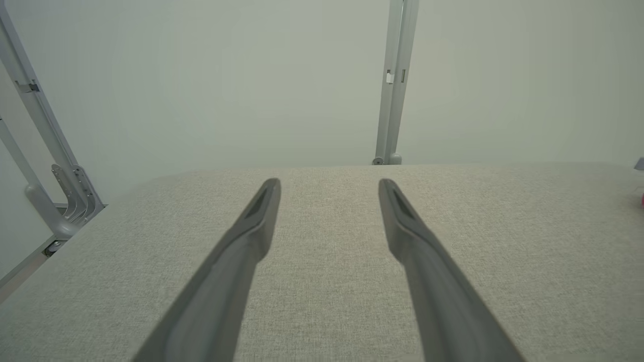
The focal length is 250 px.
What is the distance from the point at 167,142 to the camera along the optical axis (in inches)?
29.00

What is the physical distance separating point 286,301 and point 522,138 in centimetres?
90.6

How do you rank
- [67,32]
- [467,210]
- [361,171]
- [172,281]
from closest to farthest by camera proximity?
1. [172,281]
2. [467,210]
3. [361,171]
4. [67,32]

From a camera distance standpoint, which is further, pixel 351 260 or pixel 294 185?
pixel 294 185

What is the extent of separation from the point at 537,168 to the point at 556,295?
328 millimetres

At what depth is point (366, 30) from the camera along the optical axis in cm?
61.5

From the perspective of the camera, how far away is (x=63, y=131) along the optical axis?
0.706m

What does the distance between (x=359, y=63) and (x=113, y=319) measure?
0.676 meters

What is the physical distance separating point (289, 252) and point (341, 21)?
571 mm

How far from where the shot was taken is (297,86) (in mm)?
674

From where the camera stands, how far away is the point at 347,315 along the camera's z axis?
8.59 inches

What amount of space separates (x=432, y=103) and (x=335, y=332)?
2.266 feet

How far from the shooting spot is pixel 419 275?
6.9 cm

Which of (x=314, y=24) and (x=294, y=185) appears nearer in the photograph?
(x=294, y=185)

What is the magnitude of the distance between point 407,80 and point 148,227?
0.684 meters

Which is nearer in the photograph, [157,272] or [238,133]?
[157,272]

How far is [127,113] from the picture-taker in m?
0.688

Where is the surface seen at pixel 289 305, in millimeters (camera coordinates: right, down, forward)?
(-31, 125, 226)

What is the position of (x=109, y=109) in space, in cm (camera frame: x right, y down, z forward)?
(-60.9, -17.9, 68.0)

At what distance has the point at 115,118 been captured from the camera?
0.694 meters

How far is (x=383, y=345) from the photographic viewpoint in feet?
0.649

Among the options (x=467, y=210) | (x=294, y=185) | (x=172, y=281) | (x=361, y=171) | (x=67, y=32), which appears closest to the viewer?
(x=172, y=281)

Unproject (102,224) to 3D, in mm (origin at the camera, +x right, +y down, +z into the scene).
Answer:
(-324, 78, 347)
